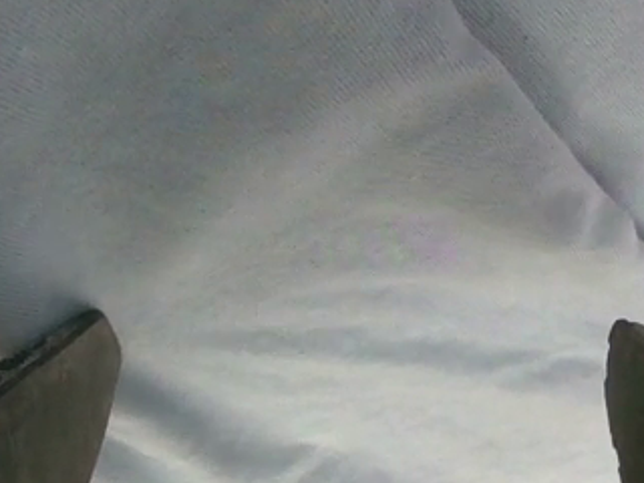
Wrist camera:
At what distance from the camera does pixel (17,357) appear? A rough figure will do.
5 in, roughly.
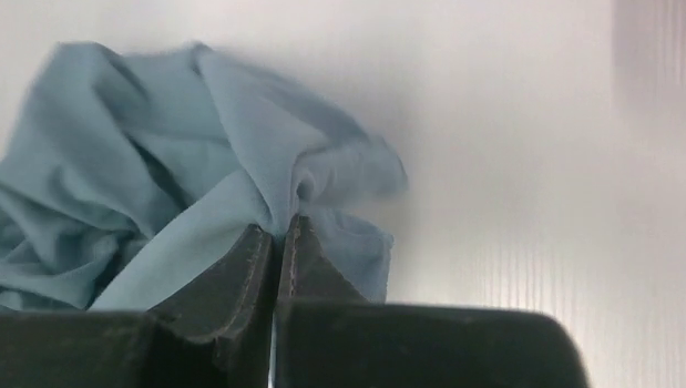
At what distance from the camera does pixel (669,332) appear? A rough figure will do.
12 in, roughly.
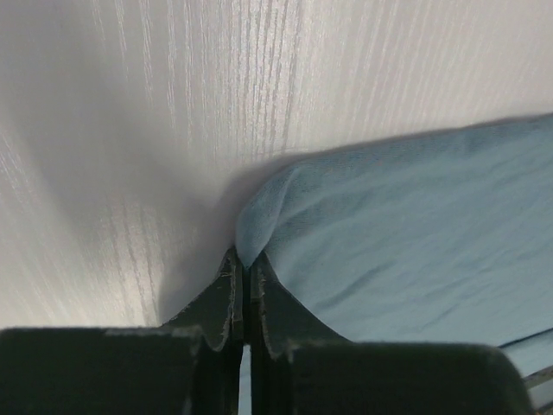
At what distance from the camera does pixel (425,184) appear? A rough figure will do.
6 in, roughly.
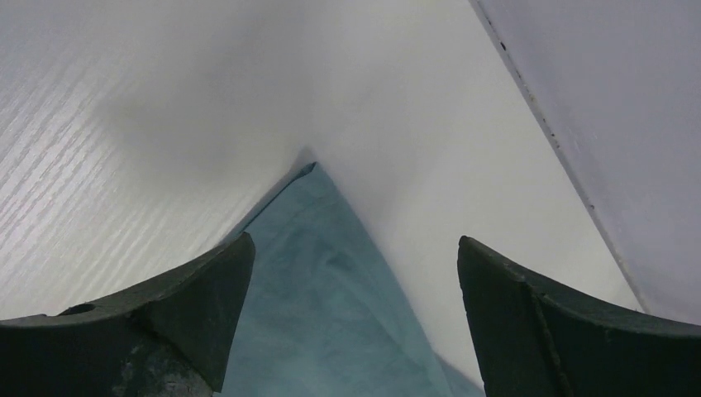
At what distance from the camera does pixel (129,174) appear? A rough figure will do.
6 in, roughly.
